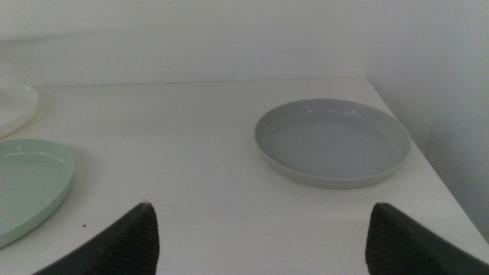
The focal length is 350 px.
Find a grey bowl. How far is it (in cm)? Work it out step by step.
Location: (331, 141)
Edges: (255, 136), (408, 151)
Size in pixels = √((408 − 255)² + (151 − 136)²) = 154 px
Real size ≈ 17.9 cm
Distance from the camera = focal length × real size ÷ size in pixels = 350 × 17.9 ÷ 154 = 40.7 cm
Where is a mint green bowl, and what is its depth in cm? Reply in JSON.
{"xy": [27, 187], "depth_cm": 37.8}
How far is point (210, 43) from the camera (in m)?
0.589
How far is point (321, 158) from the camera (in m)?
0.410
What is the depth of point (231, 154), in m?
0.429
